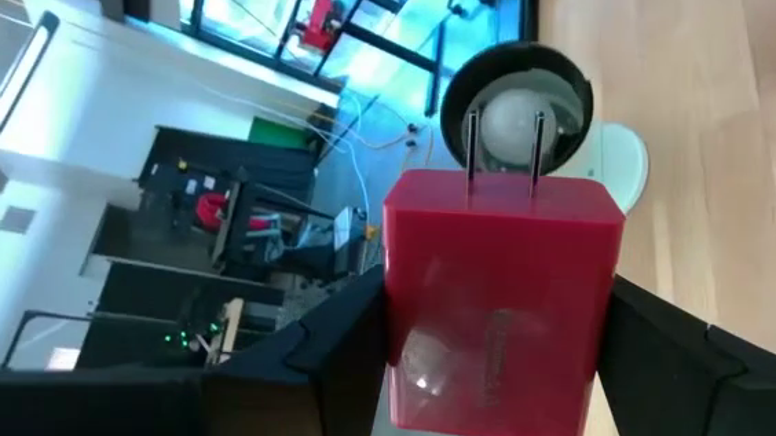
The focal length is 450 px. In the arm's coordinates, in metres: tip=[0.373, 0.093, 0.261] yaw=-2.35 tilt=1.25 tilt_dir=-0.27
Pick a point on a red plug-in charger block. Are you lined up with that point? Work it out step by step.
Red plug-in charger block: at (502, 256)
Where the gripper would land if it went straight down: right of the image
Error right in the image ~ 0.021 m (measured parallel to the ground, though from here the point appears left of the landing spot)
Error up in the image ~ -0.006 m
Image right, in the arm's axes = (cos(yaw), sin(yaw)) = (cos(-2.35), sin(-2.35)) = (-0.703, -0.711)
Image up, in the arm's axes = (-sin(yaw), cos(yaw)) = (0.711, -0.703)
Move = error right * image right + error up * image up = 0.021 * (-0.703, -0.711) + (-0.006) * (0.711, -0.703) = (-0.019, -0.011) m
New position = tip + move = (0.373, 0.093) + (-0.019, -0.011) = (0.354, 0.082) m
Distance to move = sqrt((-0.019)**2 + (-0.011)**2) = 0.022 m
Lined up (within 0.02 m)? 0.022 >= 0.02, so no
